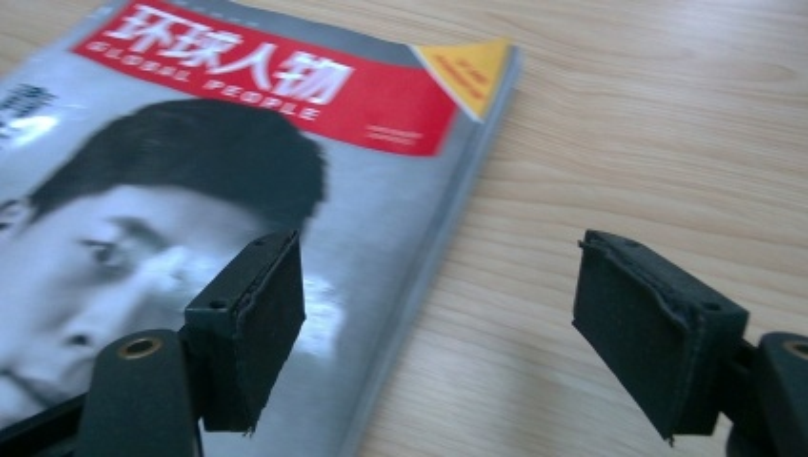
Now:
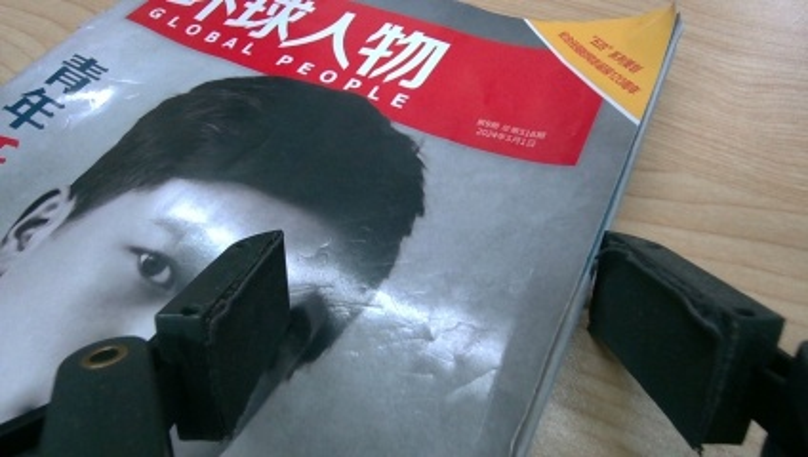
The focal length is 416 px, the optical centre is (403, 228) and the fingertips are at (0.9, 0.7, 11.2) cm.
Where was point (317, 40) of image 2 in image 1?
[241, 67]
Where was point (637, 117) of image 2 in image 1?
[481, 117]
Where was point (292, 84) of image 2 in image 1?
[221, 105]
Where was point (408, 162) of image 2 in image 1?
[315, 162]
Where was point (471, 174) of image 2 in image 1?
[362, 167]
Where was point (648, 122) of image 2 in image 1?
[497, 122]
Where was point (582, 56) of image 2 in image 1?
[451, 73]
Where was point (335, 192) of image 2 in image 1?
[257, 188]
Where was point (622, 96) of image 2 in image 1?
[473, 102]
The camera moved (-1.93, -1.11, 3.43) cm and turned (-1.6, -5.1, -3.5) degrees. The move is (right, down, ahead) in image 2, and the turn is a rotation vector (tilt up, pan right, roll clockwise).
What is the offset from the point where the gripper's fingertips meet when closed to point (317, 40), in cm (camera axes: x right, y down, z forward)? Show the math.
Same point in image 1: (241, 67)
Lens distortion: small
Corrected for the turn = (241, 67) rotated by (1.6, 5.1, 3.5) degrees = (291, 50)
Parallax in x = 291 - 317 = -26 px
Pixels from centre = 291 - 403 = -112 px
Depth = (focal length * move right - pixels from centre * move ahead) / parallax = (416 * (-1.93) - (-112) * 3.43) / (-26) = (-802.88 - (-384.16)) / (-26) = -418.72 / (-26) = 16.1 cm
Right of the camera = (x - centre x) * depth / focal length = (317 - 403) * 16.1 / 416 = -3.3 cm
Down from the camera = (y - centre y) * depth / focal length = (40 - 228) * 16.1 / 416 = -7.3 cm
From the fingertips = (right, down, depth) - fingertips = (-3.3, -7.3, 16.1) - (0.9, 0.7, 11.2) = (-4.2, -8.0, 4.9) cm
Is that point where the fingertips would close? no
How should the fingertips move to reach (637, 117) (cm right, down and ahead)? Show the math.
Same point in image 1: (481, 117)
Lens distortion: small
Corrected for the turn = (481, 117) rotated by (1.6, 5.1, 3.5) degrees = (528, 108)
Parallax in x = 528 - 637 = -109 px
Pixels from centre = 528 - 403 = 125 px
Depth = (focal length * move right - pixels from centre * move ahead) / parallax = (416 * (-1.93) - 125 * 3.43) / (-109) = (-802.88 - 428.75) / (-109) = -1231.63 / (-109) = 11.3 cm
Right of the camera = (x - centre x) * depth / focal length = (637 - 403) * 11.3 / 416 = 6.4 cm
Down from the camera = (y - centre y) * depth / focal length = (117 - 228) * 11.3 / 416 = -3.0 cm
From the fingertips = (right, down, depth) - fingertips = (6.4, -3.0, 11.3) - (0.9, 0.7, 11.2) = (5.5, -3.7, 0.1) cm
Is that point where the fingertips would close? no
